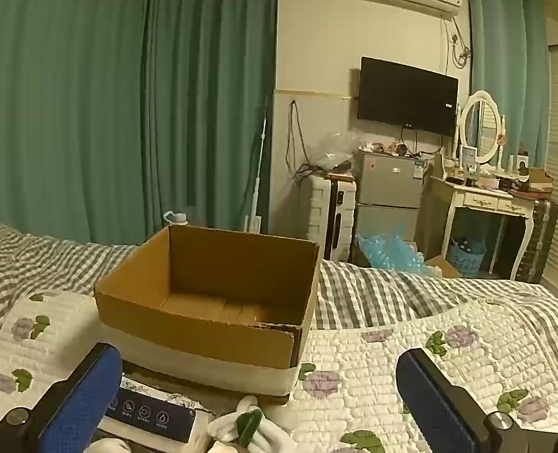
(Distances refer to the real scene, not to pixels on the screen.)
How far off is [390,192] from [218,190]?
1103 mm

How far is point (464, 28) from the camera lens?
1.80 m

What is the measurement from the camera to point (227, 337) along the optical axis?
0.881 feet

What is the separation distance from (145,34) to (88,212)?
128.1cm

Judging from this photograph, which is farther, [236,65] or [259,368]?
[236,65]

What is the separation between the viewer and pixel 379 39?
1.87m

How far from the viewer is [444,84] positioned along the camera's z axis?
1.87m

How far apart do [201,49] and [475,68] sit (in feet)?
6.18

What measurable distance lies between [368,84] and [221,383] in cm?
202.0

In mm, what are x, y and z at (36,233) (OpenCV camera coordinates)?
(-968, 10, 1069)

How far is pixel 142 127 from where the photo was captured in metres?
1.99

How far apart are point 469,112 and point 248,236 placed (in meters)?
2.16

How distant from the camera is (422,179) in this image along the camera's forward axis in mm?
1778

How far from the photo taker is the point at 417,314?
1.526 feet

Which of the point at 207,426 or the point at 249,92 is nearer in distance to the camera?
the point at 207,426

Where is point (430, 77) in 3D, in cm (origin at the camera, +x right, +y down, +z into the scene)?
(100.0, -99.4, 186.0)

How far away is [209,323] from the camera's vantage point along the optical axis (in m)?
0.27

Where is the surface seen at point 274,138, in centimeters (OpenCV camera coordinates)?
(-2.6, -56.8, 208.4)

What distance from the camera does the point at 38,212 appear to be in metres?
1.07

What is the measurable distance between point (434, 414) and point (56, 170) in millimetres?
1515

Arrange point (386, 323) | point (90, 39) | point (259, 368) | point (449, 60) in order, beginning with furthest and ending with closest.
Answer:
point (449, 60)
point (90, 39)
point (386, 323)
point (259, 368)

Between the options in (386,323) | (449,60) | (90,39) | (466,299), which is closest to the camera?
(386,323)
